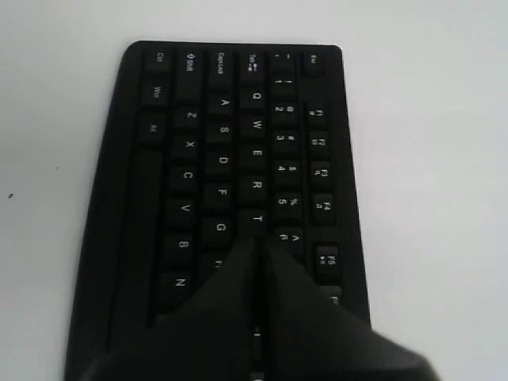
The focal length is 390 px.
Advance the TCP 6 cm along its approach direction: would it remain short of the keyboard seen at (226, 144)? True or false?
True.
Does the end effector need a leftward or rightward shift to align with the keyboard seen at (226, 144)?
I'm going with left.
